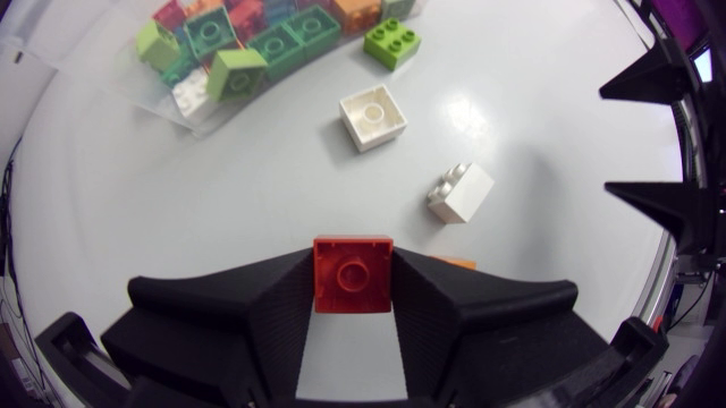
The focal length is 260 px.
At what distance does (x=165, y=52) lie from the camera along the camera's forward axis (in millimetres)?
84

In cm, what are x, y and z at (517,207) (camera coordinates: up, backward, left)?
(-1.7, -16.5, -12.5)

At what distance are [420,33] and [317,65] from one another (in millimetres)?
95

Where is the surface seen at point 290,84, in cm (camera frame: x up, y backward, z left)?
(7.5, -17.7, 4.6)

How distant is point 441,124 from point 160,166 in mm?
221

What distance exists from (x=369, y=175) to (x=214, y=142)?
0.115 metres

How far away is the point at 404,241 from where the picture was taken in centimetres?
16.0

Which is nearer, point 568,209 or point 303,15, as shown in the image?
point 303,15

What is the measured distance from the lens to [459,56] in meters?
0.187

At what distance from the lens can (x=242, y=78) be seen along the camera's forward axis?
0.144 metres

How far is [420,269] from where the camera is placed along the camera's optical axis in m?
0.070

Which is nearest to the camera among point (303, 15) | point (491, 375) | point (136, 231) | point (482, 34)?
point (491, 375)

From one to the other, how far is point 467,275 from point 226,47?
0.149 meters

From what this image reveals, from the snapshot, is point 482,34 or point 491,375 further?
point 482,34

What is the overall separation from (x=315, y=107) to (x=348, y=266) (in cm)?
11.8

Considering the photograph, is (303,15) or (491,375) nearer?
(491,375)

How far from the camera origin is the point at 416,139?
0.172 metres

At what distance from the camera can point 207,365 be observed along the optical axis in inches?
1.19

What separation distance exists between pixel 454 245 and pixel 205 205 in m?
0.173

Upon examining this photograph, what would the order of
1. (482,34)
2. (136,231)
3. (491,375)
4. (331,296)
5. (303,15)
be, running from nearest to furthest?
(491,375), (331,296), (303,15), (136,231), (482,34)

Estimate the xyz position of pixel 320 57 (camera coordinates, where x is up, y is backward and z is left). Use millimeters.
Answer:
(99, -182, 25)

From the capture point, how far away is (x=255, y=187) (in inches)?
6.44

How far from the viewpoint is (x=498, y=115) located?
0.178 metres
